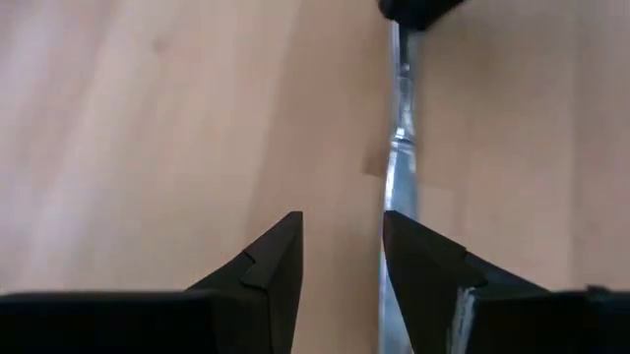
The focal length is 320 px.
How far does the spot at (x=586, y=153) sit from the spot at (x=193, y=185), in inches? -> It comes to 7.1 in.
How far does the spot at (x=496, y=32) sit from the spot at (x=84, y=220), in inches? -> It comes to 8.5 in.
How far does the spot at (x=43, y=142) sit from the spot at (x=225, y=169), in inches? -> It comes to 3.5 in.
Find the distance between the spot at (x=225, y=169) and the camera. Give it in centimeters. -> Roughly 14.7 cm.
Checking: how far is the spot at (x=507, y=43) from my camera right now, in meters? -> Maybe 0.160 m.
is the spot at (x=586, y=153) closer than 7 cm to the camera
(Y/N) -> N
